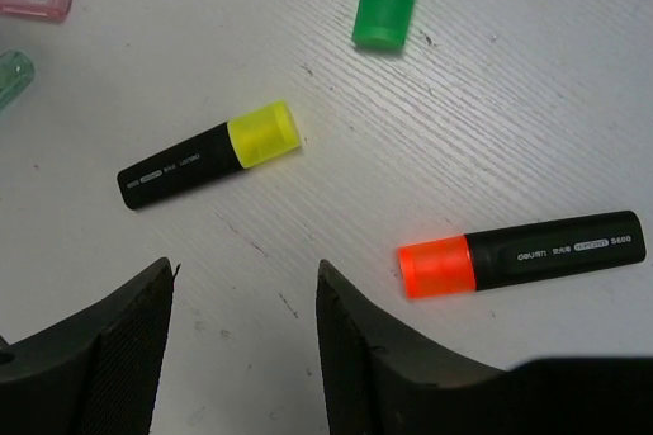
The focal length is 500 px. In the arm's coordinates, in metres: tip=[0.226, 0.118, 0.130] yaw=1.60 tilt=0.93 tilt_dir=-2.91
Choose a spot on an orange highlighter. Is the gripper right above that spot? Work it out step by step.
Orange highlighter: at (540, 251)
Going straight down, the gripper lands at: (309, 250)
Error right in the picture ≈ 0.108 m
Error up in the picture ≈ 0.003 m
Picture right, in the arm's axes = (cos(yaw), sin(yaw)) = (cos(1.60), sin(1.60)) = (-0.029, 1.000)
Picture up, in the arm's axes = (-sin(yaw), cos(yaw)) = (-1.000, -0.029)
Move = error right · picture right + error up · picture up = 0.108 · (-0.029, 1.000) + 0.003 · (-1.000, -0.029) = (-0.006, 0.108) m
Goal = tip + move = (0.226, 0.118) + (-0.006, 0.108) = (0.220, 0.226) m
Length of the move = √((-0.006)² + 0.108²) = 0.108 m
Lined up (within 0.02 m)? 0.108 ≥ 0.02, so no
